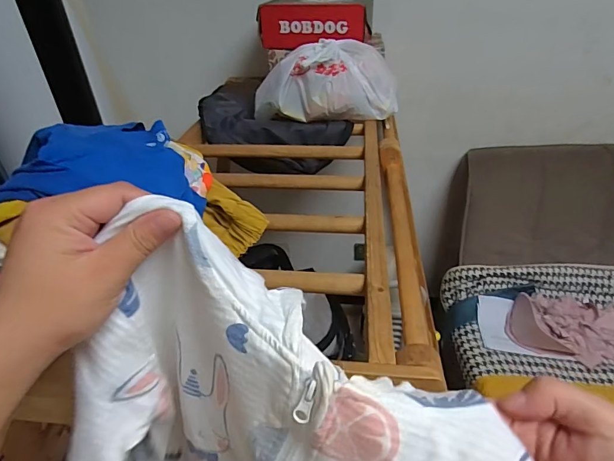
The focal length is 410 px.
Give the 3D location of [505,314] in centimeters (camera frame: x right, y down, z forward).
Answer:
(69.3, 29.4, 141.6)

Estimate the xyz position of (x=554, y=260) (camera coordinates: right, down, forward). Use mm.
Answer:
(920, 111, 1505)

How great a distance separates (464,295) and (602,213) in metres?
0.583

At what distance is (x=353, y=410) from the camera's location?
0.200 meters

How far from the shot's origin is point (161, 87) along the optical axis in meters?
1.511

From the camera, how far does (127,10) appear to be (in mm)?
1319

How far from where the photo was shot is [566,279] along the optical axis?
1.488m

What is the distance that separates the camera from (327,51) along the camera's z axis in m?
0.977

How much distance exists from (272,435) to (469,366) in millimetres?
1229

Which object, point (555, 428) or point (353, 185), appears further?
point (353, 185)

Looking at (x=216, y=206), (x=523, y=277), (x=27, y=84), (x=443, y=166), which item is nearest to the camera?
(x=216, y=206)

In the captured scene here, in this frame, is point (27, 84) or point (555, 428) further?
point (27, 84)

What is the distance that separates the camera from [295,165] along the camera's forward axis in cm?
102.0

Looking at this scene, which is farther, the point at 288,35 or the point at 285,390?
the point at 288,35

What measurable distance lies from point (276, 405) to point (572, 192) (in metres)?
1.610

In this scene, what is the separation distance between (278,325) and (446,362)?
147.3cm

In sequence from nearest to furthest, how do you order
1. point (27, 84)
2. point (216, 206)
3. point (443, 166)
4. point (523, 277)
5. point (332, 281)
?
1. point (332, 281)
2. point (216, 206)
3. point (27, 84)
4. point (523, 277)
5. point (443, 166)

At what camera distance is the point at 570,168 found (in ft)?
4.722

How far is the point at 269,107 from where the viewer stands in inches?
39.85

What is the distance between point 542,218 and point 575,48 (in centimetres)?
59.4

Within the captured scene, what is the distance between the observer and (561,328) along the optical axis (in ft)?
4.338

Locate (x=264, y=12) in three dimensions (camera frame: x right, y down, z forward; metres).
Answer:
(-0.120, -0.607, 1.139)

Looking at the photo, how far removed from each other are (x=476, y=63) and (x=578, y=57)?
1.083 ft
